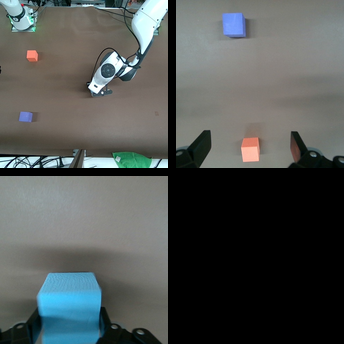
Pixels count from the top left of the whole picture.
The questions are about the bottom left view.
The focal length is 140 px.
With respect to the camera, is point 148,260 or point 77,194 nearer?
point 77,194

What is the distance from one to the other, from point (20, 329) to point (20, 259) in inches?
3.67

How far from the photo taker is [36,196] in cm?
16.0

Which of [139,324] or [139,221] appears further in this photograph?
[139,324]

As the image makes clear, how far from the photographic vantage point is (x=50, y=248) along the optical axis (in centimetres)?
17.5

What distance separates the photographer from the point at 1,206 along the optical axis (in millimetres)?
157

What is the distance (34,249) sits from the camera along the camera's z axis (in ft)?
0.567

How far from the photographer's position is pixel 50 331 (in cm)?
13.6

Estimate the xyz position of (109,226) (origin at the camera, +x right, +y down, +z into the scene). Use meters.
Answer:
(0.033, -0.044, 0.178)

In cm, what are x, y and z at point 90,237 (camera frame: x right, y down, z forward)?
(0.9, -3.0, 17.9)

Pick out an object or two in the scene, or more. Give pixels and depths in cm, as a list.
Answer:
- blue block (69, 307): 13.1 cm

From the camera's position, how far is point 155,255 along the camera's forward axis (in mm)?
195

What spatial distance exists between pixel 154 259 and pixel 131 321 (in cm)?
10.3

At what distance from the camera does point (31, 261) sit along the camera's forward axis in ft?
0.575

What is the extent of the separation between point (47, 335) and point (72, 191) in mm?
165

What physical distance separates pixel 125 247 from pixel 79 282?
8.3cm

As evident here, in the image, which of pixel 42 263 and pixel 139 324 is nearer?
pixel 42 263

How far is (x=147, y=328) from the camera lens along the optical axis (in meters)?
0.221
